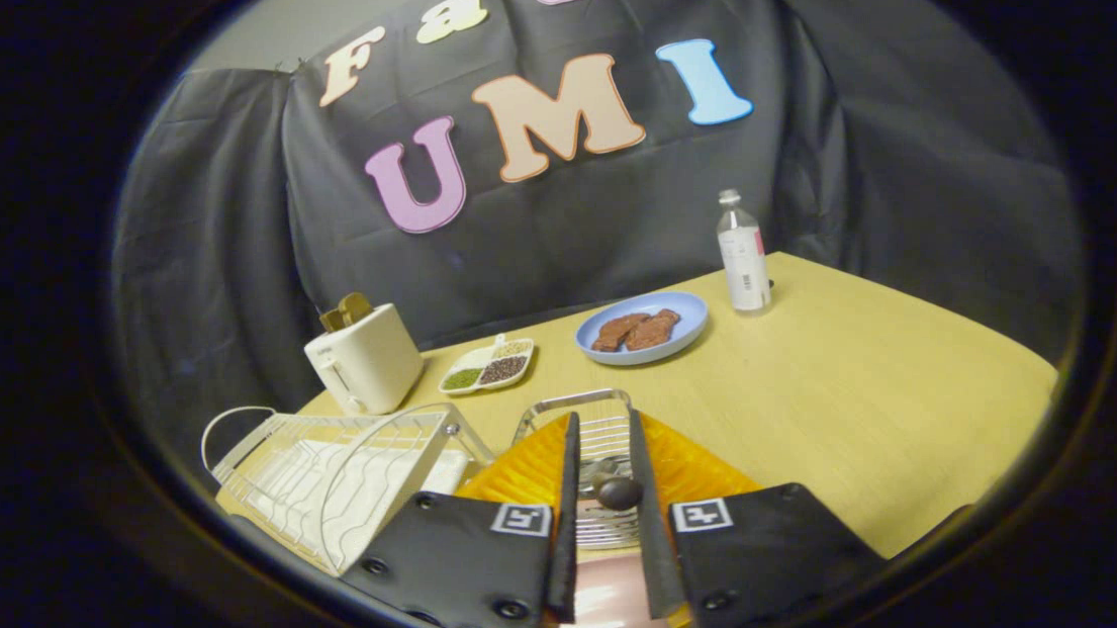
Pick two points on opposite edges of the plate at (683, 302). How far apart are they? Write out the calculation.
Real size: about 20.1 cm
Opposite edges: (580, 347), (707, 311)
Apparent size = sqrt((707 - 580)^2 + (347 - 311)^2) = 132 px
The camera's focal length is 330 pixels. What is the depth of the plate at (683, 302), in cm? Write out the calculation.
Depth = focal length * real size / apparent size = 330 * 20.1 / 132 = 50.3 cm
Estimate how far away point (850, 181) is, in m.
0.68
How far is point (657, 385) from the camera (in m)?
0.36
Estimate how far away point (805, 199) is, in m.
0.71
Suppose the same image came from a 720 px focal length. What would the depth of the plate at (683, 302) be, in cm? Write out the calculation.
Depth = focal length * real size / apparent size = 720 * 20.1 / 132 = 109.6 cm
